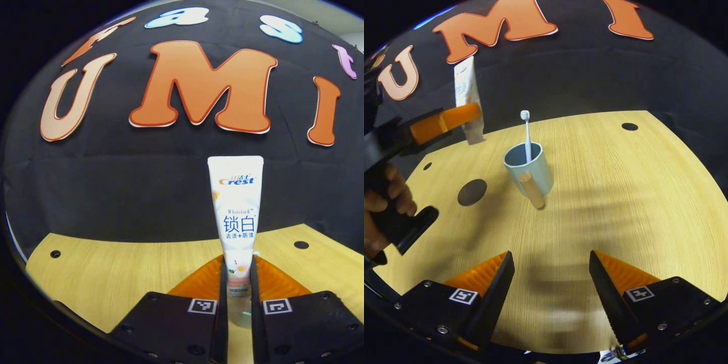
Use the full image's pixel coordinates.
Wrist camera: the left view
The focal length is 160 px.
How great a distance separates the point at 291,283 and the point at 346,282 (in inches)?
17.51

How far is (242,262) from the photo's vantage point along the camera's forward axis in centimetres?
10.7

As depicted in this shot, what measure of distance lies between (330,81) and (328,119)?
8.57 inches

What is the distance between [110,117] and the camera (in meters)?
0.393

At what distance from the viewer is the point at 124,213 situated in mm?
496

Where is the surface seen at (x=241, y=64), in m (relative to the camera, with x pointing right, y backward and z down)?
(0.134, -0.340, -0.403)

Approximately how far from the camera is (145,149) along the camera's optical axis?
43.2cm

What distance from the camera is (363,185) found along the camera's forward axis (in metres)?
0.418

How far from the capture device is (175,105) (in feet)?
1.289

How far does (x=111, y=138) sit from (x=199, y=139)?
25.2cm

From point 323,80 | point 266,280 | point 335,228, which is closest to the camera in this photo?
point 266,280

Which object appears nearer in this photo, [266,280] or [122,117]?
[266,280]

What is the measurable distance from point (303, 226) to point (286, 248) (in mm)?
226

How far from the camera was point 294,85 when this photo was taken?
0.357m

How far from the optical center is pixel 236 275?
0.109 meters

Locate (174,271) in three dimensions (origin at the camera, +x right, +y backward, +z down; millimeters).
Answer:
(-44, -411, 289)
